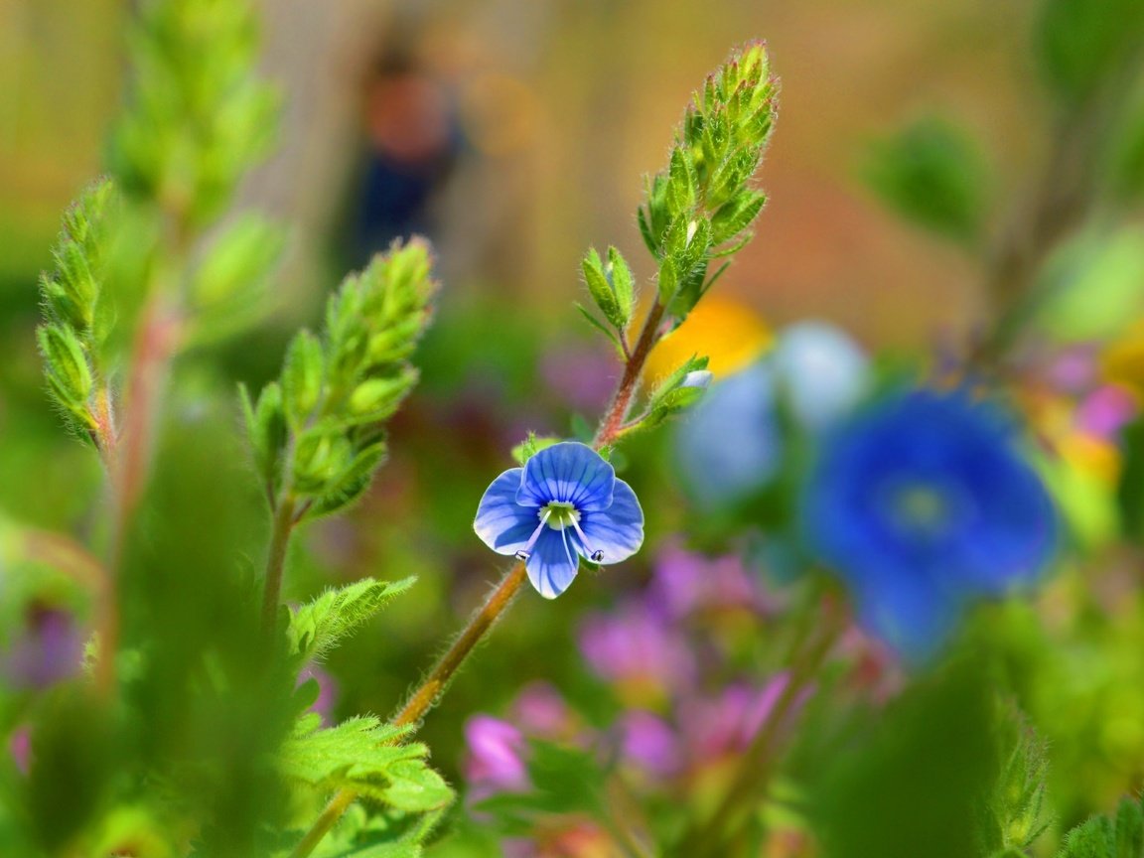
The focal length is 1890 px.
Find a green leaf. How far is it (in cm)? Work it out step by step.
Position in the image: (363, 763)
Edge pixels: (286, 743), (451, 790)
Size in pixels = √((451 − 286)² + (790 − 743)²) = 172 px
True size ≈ 1.1 cm
Depth = focal length × true size ÷ size in pixels = 1890 × 1.1 ÷ 172 = 12.1 cm
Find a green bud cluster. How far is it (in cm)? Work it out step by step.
Position in the image: (694, 196)
Edge pixels: (617, 347), (766, 50)
Size in pixels = √((766 − 617)² + (347 − 50)²) = 332 px
True size ≈ 2.2 cm
Depth = focal length × true size ÷ size in pixels = 1890 × 2.2 ÷ 332 = 12.5 cm
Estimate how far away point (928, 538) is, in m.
0.162
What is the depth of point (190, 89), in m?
0.104
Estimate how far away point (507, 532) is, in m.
0.130
